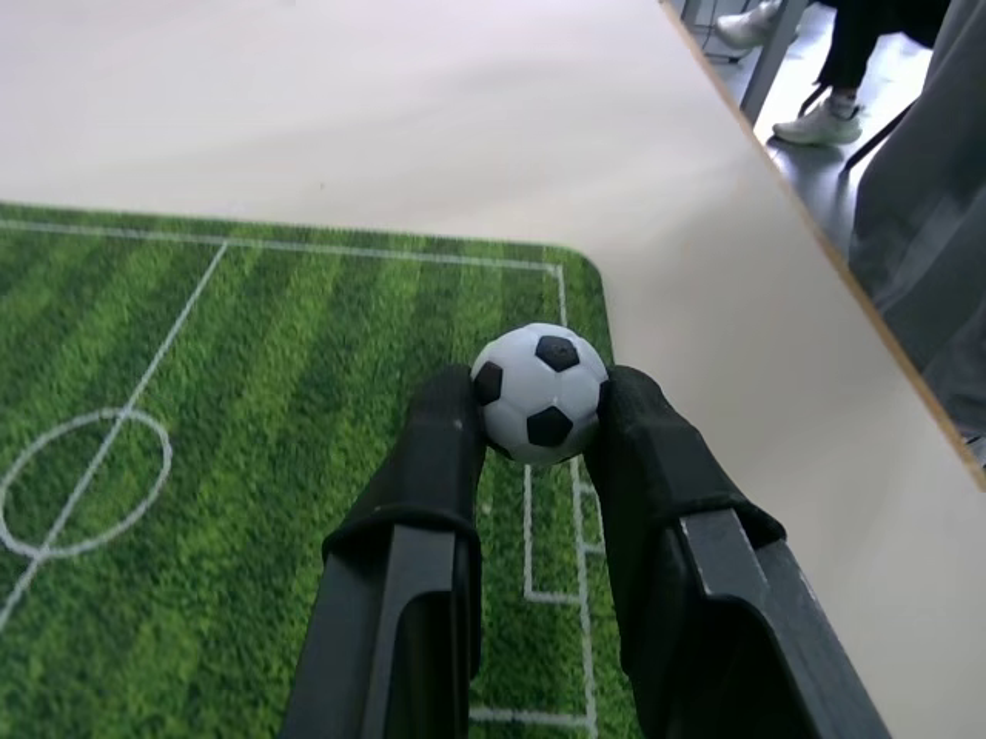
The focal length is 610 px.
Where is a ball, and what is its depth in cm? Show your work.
Position in the image: (539, 377)
Opposite edges: (524, 327), (562, 459)
Span in the image = √((562 − 524)² + (459 − 327)²) = 137 px
Actual span ≈ 2.2 cm
Depth = focal length × actual span ÷ span in the image = 610 × 2.2 ÷ 137 = 9.8 cm
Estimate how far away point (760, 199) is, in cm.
24.0
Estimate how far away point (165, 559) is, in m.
0.125
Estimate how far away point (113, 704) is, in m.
0.106
